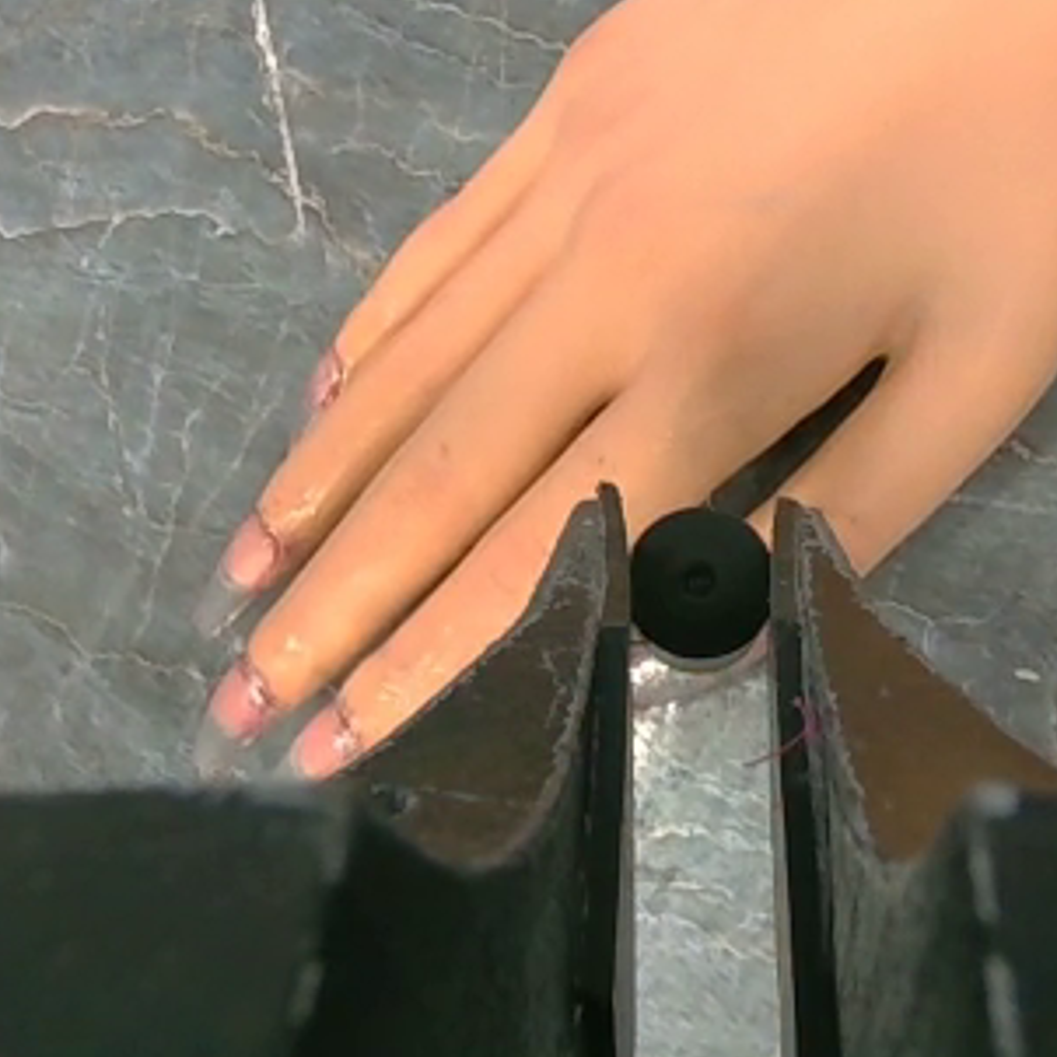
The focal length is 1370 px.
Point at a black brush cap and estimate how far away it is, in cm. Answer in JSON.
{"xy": [705, 572], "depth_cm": 13.1}
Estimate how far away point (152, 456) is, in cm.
23.5
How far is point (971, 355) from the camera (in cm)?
17.8
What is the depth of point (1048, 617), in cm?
19.0
